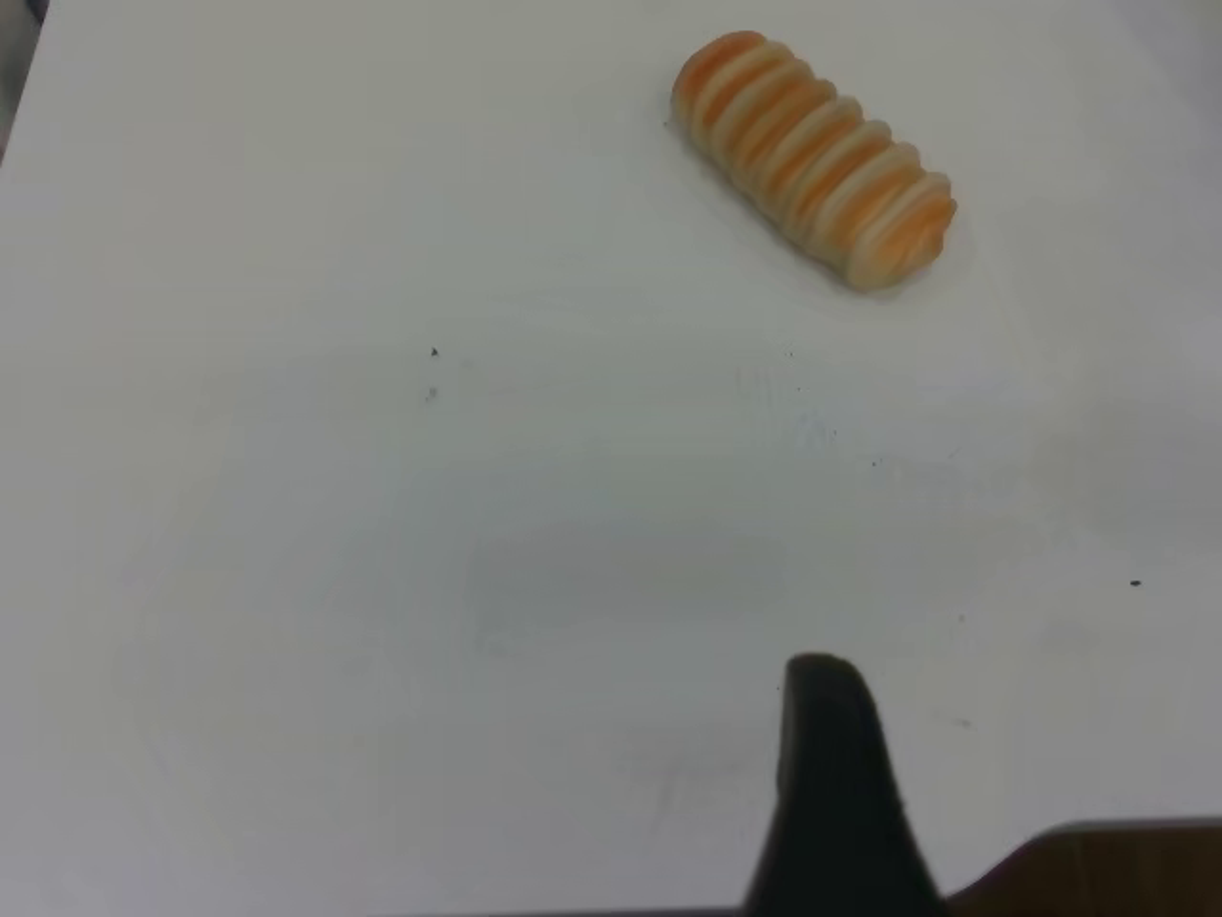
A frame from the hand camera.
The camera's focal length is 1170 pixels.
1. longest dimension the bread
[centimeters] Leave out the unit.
14.7
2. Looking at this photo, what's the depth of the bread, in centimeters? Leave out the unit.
50.1
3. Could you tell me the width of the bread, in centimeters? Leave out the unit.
6.2
